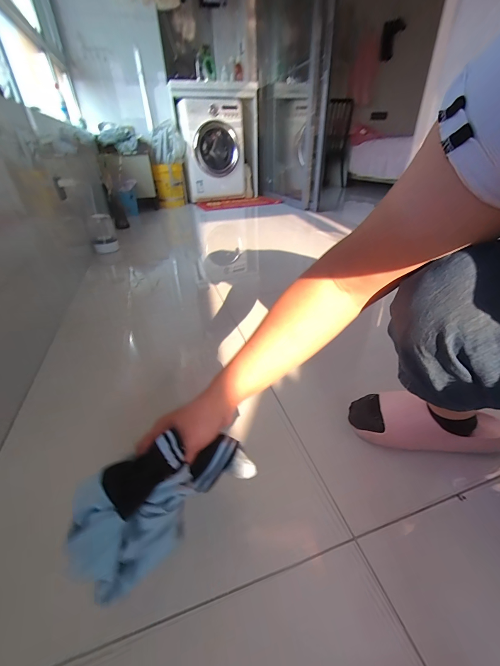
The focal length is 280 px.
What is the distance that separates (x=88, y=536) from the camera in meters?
0.259

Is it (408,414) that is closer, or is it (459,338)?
(459,338)

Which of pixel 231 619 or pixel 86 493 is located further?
pixel 231 619

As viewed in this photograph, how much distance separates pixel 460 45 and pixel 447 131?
57.72 inches

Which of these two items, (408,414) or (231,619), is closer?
(231,619)

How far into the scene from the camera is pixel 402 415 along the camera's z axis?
1.733 ft

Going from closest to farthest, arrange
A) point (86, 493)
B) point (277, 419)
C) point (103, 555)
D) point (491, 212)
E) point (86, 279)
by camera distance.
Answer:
point (491, 212), point (103, 555), point (86, 493), point (277, 419), point (86, 279)

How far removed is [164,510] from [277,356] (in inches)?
7.91

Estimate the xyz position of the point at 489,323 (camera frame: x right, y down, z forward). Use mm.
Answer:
(182, -7, 214)

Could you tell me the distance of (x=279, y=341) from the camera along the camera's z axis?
34.1 centimetres

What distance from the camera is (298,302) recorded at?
331 millimetres

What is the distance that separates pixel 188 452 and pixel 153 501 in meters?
0.059

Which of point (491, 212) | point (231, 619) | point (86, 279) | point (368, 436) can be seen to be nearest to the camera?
point (491, 212)

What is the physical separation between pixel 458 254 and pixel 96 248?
171.4 cm

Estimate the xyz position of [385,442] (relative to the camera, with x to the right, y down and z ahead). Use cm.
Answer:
(25.2, 20.4, 52.2)

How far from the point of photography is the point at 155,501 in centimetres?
28.4

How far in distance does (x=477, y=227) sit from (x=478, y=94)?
0.086 metres

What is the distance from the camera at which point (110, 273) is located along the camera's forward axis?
167.4 cm

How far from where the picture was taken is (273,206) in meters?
2.673

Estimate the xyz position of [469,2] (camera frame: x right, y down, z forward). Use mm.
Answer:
(780, -1178, 1002)

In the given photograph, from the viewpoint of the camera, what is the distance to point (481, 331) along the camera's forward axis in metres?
0.219

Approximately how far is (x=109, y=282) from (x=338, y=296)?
1.735 meters

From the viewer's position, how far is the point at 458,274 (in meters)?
0.228
